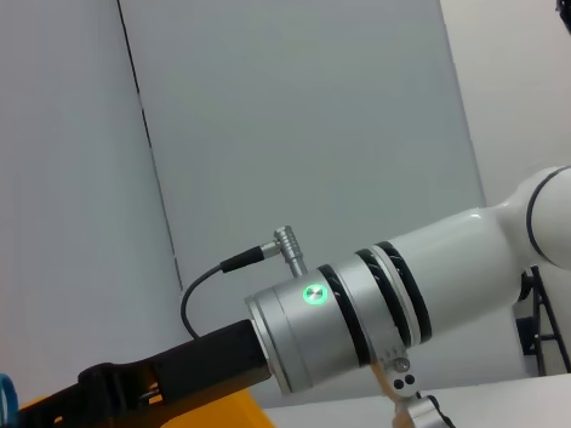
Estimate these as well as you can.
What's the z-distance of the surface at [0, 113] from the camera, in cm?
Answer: Estimated at 68.5 cm.
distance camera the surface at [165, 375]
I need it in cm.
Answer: 40.9 cm.
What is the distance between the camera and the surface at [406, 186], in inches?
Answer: Estimated at 34.0 in.
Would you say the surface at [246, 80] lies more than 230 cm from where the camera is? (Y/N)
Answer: N
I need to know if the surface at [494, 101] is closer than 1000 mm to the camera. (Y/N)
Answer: N
